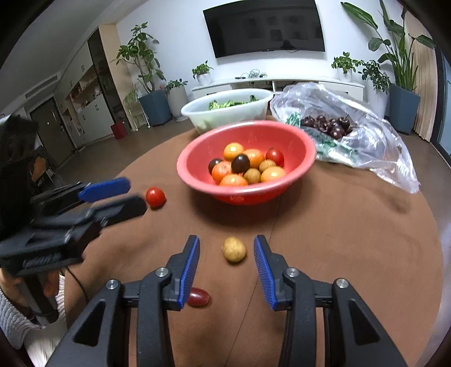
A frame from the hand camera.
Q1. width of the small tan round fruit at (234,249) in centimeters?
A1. Around 2.6 cm

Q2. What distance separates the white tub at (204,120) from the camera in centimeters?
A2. Around 34.3 cm

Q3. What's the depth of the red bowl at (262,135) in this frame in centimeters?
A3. Around 29.7 cm

